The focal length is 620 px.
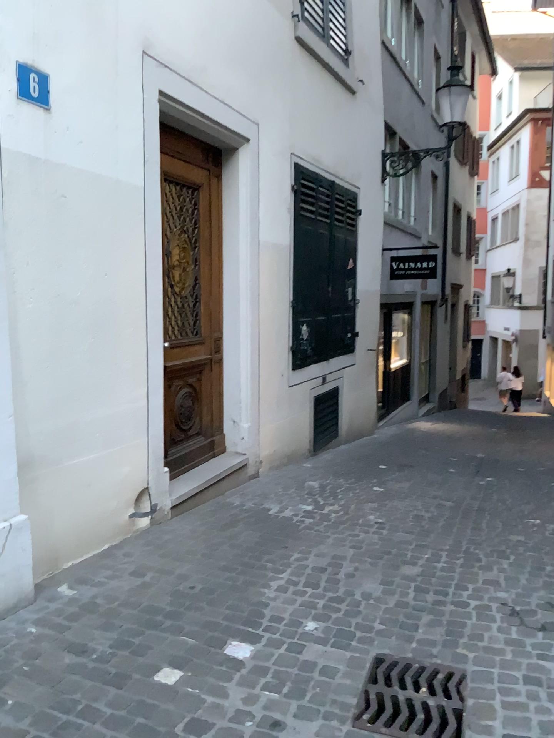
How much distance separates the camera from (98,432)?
3412mm

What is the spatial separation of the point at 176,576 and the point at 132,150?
2.38 metres

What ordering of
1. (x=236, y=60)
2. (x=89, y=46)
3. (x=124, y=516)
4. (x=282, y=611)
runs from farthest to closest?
(x=236, y=60) → (x=124, y=516) → (x=89, y=46) → (x=282, y=611)

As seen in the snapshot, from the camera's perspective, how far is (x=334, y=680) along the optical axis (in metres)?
2.39

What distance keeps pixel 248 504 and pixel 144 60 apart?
3021 millimetres

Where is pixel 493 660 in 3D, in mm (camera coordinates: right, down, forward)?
(889, 1225, 2523)

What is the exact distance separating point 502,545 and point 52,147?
11.3 feet

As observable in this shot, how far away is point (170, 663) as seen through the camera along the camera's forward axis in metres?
2.44

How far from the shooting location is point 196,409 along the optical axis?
4852mm

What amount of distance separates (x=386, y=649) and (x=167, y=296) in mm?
2734

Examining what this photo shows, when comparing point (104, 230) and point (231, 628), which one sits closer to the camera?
point (231, 628)

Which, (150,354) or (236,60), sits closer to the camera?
(150,354)

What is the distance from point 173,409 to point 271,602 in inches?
73.8

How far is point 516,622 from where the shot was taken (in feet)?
9.28

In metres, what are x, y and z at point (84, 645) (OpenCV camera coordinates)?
(-0.78, 1.16, 2.51)

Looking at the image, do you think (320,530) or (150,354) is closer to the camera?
(150,354)

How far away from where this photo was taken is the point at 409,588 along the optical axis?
3.20 m

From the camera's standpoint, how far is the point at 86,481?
3.35 metres

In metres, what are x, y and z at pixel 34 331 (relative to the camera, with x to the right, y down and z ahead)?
(-1.13, -0.14, 2.89)

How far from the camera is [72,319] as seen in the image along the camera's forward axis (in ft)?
10.3

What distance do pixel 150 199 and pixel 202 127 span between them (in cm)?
103

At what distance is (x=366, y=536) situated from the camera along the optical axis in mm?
3957

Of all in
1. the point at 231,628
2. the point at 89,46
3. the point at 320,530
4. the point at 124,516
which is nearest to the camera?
the point at 231,628
